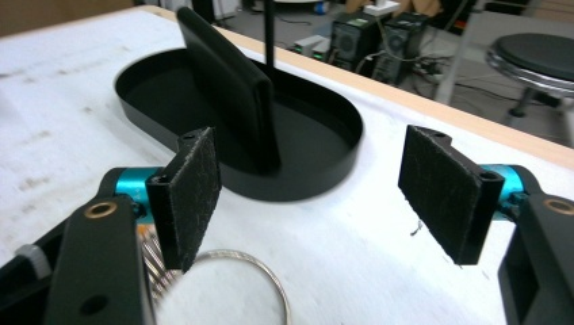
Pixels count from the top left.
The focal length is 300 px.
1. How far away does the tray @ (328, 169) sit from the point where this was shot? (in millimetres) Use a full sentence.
Relative to the camera, the tray @ (328, 169) sits at a depth of 230 mm.
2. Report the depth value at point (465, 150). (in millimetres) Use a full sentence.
In camera coordinates, point (465, 150) has a depth of 295 mm.
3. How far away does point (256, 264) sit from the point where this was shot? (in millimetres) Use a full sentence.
Relative to the camera, point (256, 264) sits at a depth of 201 mm.
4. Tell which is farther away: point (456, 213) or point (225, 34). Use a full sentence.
Given point (456, 213) and point (225, 34), the farther one from the lens is point (225, 34).
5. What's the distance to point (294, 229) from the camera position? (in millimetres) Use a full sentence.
As far as I can tell, point (294, 229) is 223 mm from the camera.
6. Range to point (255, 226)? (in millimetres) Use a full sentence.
The camera is separated from point (255, 226) by 224 mm.
